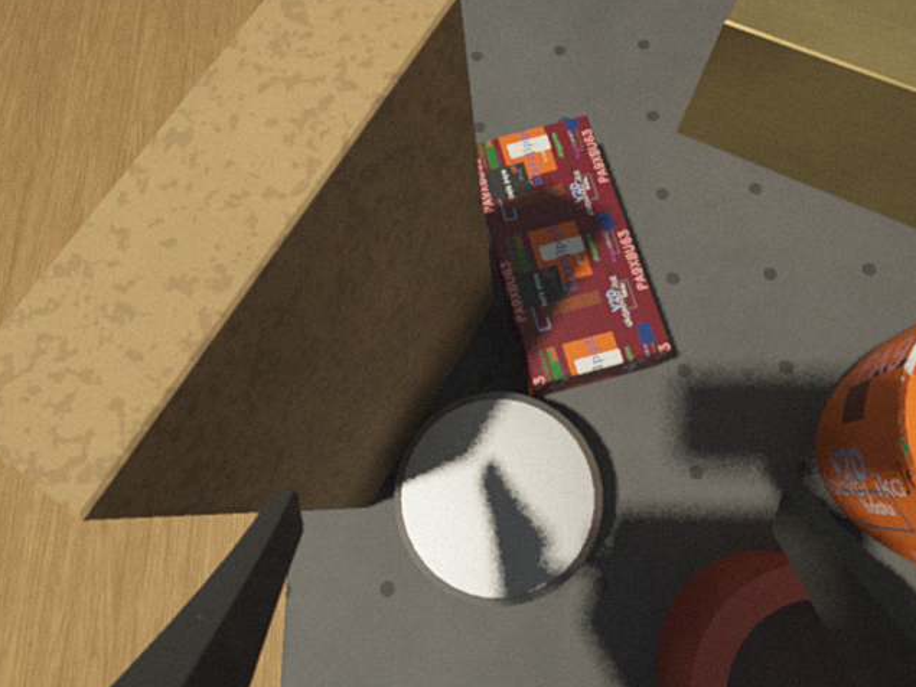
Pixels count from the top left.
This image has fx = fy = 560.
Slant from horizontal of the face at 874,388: 88 degrees
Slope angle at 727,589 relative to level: 89 degrees
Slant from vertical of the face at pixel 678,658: 0 degrees
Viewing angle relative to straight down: 17 degrees
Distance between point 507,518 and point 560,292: 0.099m
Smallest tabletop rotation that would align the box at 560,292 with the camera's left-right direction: 76 degrees
